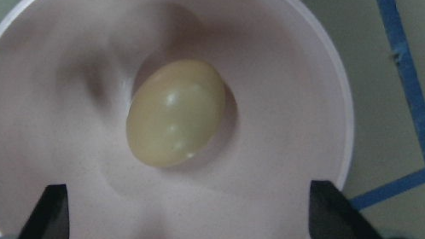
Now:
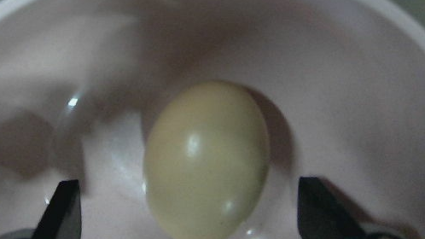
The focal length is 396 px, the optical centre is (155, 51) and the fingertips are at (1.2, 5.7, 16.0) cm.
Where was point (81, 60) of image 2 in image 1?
[122, 14]
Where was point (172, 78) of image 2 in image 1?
[174, 53]
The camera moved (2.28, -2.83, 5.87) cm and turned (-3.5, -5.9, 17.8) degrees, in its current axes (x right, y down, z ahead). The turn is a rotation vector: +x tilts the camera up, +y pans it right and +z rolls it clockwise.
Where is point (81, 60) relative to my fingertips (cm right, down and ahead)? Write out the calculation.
In image 1: (122, 14)
Lens distortion: small
With the camera's turn undone = (122, 14) rotated by (3.5, 5.9, -17.8) degrees = (149, -4)
Disparity in x = 149 - 81 = 68 px
Pixels from centre = 149 - 155 = -6 px
Depth = (focal length · move right - pixels from centre · move ahead) / disparity = (396 · 2.28 - (-6) · 5.87) / 68 = (902.88 - (-35.22)) / 68 = 938.1 / 68 = 13.8 cm
Right of the camera = (x - centre x) · depth / focal length = (81 - 155) · 13.8 / 396 = -2.6 cm
Down from the camera = (y - centre y) · depth / focal length = (60 - 51) · 13.8 / 396 = 0.3 cm
Offset = (right, down, depth) - fingertips = (-2.6, 0.3, 13.8) - (1.2, 5.7, 16.0) = (-3.8, -5.4, -2.2) cm
If I closed now, would that point be between the fingertips? no
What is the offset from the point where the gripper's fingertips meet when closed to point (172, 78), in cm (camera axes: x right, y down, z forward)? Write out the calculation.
In image 1: (174, 53)
Lens distortion: small
With the camera's turn undone = (174, 53) rotated by (3.5, 5.9, -17.8) degrees = (211, 17)
Disparity in y = 17 - 78 = -61 px
Pixels from centre = 17 - 51 = -34 px
Depth = (focal length · move down - pixels from centre · move ahead) / disparity = (396 · (-2.83) - (-34) · 5.87) / (-61) = (-1120.68 - (-199.58)) / (-61) = -921.1 / (-61) = 15.1 cm
Right of the camera = (x - centre x) · depth / focal length = (172 - 155) · 15.1 / 396 = 0.6 cm
Down from the camera = (y - centre y) · depth / focal length = (78 - 51) · 15.1 / 396 = 1.0 cm
Offset = (right, down, depth) - fingertips = (0.6, 1.0, 15.1) - (1.2, 5.7, 16.0) = (-0.6, -4.7, -0.9) cm
If I closed now, would that point be between the fingertips? no
